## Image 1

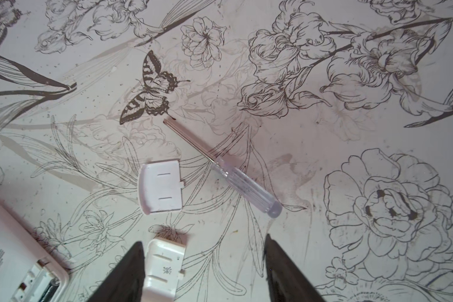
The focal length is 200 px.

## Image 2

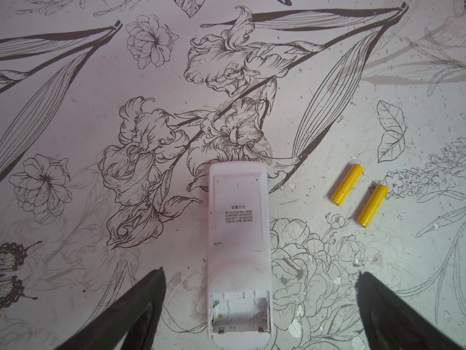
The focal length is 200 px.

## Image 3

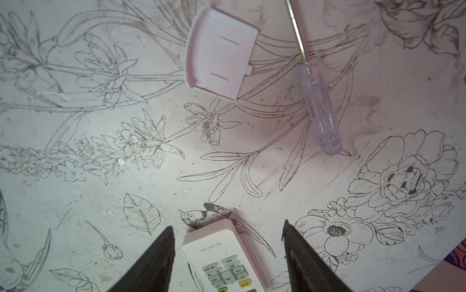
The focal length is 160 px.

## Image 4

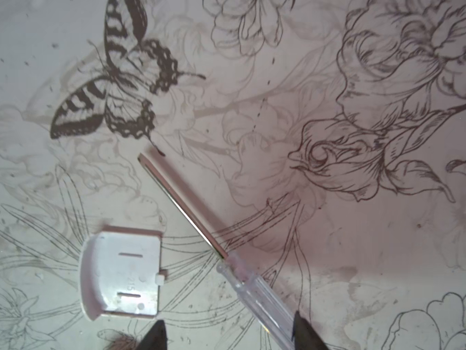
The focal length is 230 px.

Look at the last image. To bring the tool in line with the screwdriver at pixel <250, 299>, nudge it right.
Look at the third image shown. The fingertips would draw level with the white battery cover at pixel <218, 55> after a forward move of 7 cm.
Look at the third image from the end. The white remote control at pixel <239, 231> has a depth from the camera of 18 cm.
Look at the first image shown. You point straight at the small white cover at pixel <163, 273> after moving 4 cm left and 11 cm down.
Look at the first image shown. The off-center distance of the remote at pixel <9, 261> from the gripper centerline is 19 cm left.
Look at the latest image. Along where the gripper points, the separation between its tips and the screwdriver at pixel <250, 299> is 3 cm.
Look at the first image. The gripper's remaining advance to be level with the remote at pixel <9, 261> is 7 cm.
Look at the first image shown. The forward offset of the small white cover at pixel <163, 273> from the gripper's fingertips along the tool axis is 6 cm.
